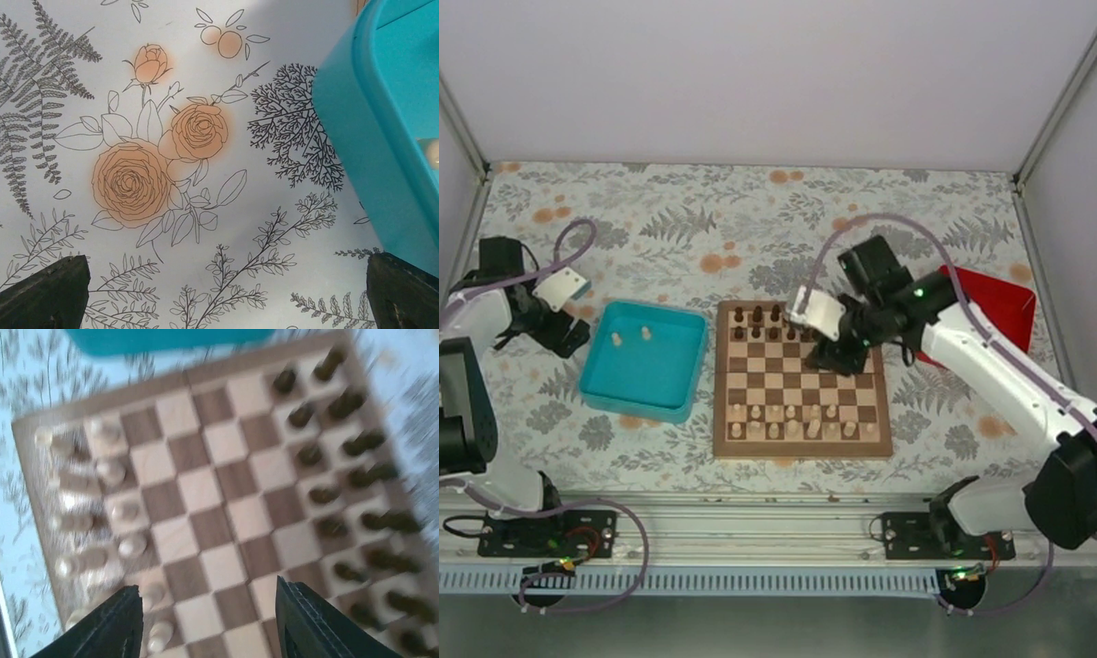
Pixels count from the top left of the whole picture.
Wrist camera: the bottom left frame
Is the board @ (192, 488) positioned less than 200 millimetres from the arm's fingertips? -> Yes
